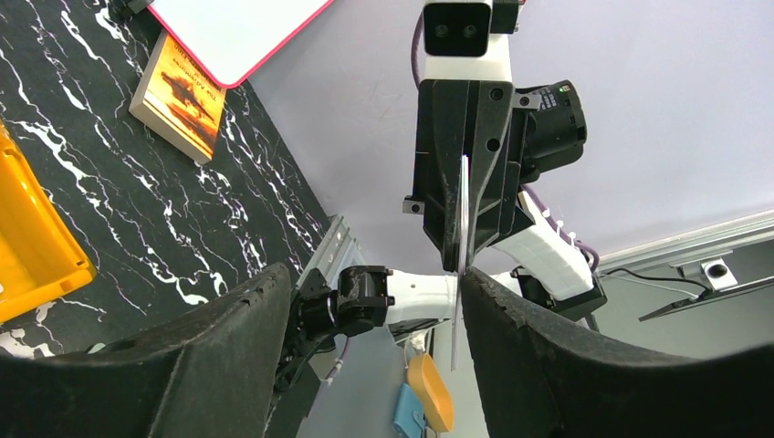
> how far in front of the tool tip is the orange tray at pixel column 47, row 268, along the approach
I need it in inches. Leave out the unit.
3.2
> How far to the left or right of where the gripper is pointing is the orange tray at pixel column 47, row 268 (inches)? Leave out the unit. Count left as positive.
+9.9
